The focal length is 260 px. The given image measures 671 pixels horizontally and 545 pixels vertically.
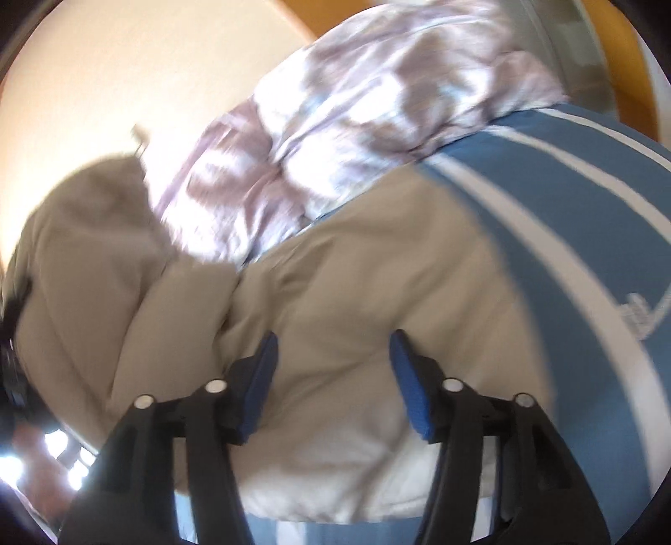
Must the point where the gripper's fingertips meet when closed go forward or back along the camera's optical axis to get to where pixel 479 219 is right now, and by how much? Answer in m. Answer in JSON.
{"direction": "forward", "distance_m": 0.100}

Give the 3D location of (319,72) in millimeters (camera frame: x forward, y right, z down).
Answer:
(341, -26, -344)

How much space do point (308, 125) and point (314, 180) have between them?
106 millimetres

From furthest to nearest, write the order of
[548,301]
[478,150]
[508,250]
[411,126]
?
[411,126]
[478,150]
[508,250]
[548,301]

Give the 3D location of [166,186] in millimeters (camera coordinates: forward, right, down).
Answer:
(508, -411, -214)

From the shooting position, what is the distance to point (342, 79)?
34.4 cm

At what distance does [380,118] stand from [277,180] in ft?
0.750

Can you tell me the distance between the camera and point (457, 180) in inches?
11.70

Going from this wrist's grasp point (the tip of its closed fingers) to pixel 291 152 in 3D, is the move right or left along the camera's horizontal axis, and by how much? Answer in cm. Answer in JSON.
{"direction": "left", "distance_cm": 8.2}

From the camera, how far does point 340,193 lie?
16.76 inches

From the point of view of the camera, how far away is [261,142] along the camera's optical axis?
46.4cm

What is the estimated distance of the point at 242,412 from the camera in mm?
68

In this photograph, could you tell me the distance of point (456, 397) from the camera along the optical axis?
70 mm

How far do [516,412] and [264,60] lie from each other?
661 millimetres

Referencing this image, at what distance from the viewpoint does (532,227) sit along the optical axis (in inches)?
7.10

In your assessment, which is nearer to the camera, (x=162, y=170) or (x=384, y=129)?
(x=384, y=129)

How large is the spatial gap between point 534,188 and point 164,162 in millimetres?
807

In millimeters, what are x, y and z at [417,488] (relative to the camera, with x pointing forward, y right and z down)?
(81, 37, 96)

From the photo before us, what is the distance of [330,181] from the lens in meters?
0.414

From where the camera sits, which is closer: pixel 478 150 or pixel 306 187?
pixel 478 150

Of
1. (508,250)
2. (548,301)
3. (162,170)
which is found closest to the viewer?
(548,301)

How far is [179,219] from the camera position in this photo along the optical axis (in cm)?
51.2

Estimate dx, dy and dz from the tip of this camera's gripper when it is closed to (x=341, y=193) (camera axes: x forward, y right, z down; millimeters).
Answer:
(298, 10, -174)

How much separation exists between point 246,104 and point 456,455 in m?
0.602

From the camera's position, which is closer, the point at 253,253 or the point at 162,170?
the point at 253,253

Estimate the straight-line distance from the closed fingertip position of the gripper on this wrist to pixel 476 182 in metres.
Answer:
0.269

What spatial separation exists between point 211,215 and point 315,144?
245 mm
